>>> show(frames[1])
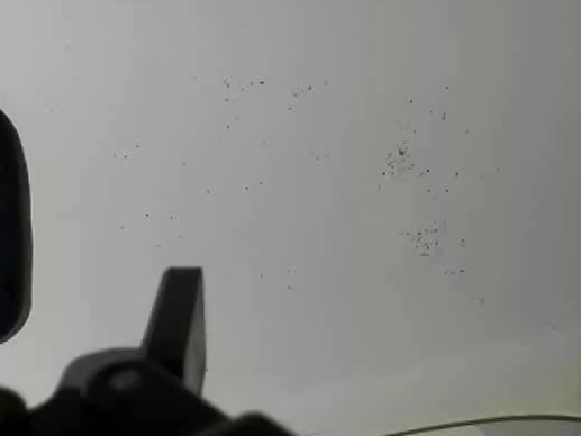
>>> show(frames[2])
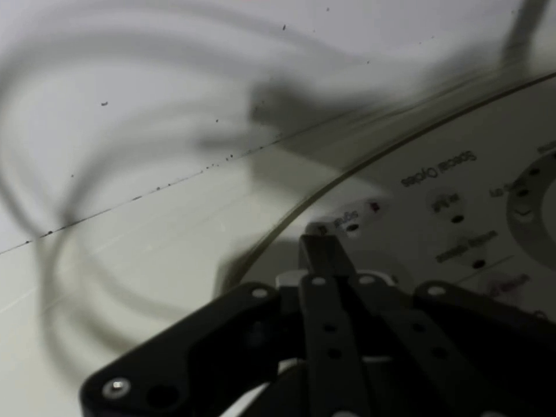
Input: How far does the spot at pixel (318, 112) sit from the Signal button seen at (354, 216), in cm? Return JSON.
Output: {"value_cm": 6.0}
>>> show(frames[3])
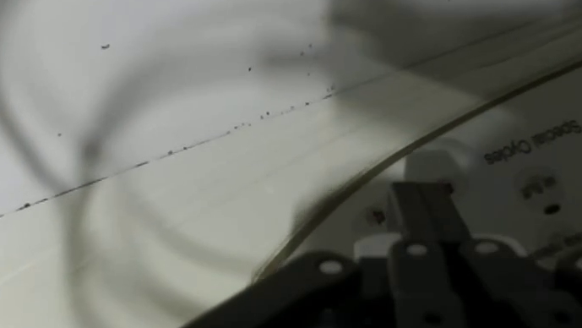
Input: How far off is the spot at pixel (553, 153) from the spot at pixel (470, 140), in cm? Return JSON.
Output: {"value_cm": 3.1}
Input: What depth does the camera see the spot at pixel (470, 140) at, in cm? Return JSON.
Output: {"value_cm": 23.8}
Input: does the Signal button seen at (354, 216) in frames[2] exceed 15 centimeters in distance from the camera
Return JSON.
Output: {"value": true}
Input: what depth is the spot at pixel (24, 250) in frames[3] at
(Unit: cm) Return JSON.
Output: {"value_cm": 22.6}
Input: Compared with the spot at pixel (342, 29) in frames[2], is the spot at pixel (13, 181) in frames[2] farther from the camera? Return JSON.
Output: {"value": false}
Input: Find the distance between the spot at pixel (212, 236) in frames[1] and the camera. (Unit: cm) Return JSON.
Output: {"value_cm": 51.3}
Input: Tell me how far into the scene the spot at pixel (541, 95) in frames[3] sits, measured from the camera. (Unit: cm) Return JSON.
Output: {"value_cm": 24.5}
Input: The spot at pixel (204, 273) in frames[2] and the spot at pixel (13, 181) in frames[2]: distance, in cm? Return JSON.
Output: {"value_cm": 9.3}
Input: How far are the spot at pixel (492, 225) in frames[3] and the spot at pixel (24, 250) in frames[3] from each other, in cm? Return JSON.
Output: {"value_cm": 16.8}
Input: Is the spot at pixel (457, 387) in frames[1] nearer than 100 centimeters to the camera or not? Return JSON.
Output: {"value": true}
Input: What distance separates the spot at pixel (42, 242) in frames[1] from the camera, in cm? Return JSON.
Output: {"value_cm": 49.9}
